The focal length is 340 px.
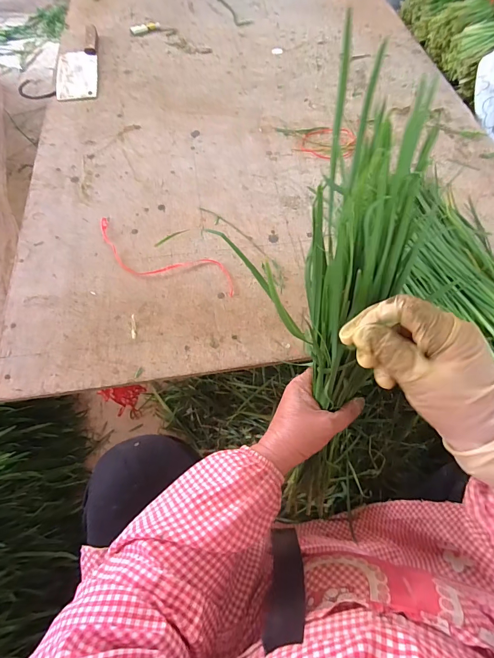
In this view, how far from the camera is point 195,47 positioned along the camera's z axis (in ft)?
2.79

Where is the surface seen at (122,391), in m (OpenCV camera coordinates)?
(-0.259, 0.130, 0.704)

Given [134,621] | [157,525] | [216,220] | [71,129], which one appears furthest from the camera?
[71,129]

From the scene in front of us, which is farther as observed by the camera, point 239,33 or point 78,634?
point 239,33

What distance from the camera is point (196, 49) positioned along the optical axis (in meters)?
0.85

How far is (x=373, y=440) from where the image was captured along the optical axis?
64.1cm

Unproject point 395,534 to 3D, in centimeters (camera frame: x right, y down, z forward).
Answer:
(20.1, 28.0, 46.1)

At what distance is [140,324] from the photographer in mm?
495

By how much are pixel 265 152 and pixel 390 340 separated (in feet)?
1.88

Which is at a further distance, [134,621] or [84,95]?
[84,95]

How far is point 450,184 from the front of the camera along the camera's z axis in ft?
2.07

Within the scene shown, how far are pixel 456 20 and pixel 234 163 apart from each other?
60.5cm

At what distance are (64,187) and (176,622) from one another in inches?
26.04

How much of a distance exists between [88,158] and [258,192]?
339 mm

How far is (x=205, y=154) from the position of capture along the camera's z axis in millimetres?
673

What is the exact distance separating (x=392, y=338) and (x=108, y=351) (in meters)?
0.38

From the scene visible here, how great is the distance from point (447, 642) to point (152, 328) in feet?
1.44

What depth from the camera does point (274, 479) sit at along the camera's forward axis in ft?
1.05

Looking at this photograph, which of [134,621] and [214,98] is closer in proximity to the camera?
[134,621]

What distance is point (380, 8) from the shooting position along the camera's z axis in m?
0.92

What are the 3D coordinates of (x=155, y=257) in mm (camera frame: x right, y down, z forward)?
(-147, -115, 549)

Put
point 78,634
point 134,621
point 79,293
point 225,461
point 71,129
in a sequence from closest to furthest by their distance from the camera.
point 78,634, point 134,621, point 225,461, point 79,293, point 71,129

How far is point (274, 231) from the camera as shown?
576mm
